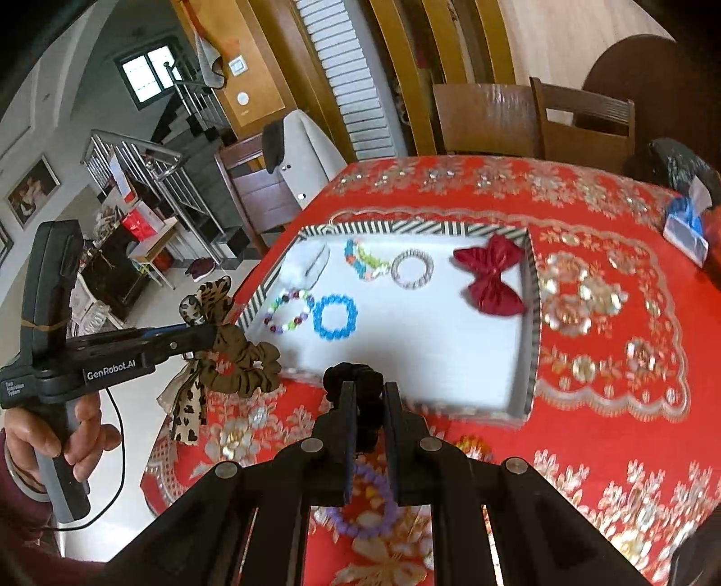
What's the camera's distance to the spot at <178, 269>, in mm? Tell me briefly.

From the viewpoint of this photo, the spot at <178, 269> is 2411 millimetres away.

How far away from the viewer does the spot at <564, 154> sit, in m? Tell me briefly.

The distance from the camera to the spot at <564, 154> is 0.591 metres.

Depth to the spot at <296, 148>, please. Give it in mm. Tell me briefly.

The spot at <296, 148> has a depth from the camera of 773 millimetres.

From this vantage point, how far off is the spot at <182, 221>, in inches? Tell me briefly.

From the viewpoint of this photo, the spot at <182, 221> is 75.7 inches away.

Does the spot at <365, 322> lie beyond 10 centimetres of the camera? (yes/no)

Yes

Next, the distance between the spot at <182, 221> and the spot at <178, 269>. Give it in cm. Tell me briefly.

Going straight from the spot at <182, 221> to the spot at <178, 269> covers 69.2 centimetres.

